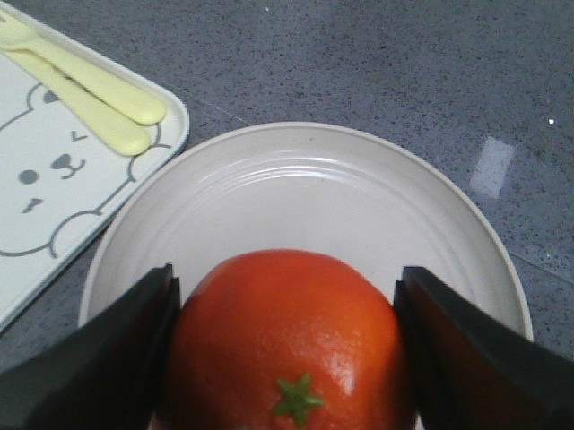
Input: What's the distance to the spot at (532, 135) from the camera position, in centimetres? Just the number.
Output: 30.9
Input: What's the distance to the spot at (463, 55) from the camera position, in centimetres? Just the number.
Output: 35.1
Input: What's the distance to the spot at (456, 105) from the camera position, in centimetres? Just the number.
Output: 31.9
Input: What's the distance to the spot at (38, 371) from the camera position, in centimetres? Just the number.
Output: 7.0
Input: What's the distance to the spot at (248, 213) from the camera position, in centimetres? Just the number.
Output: 24.4
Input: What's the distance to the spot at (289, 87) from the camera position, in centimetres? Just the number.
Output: 31.3
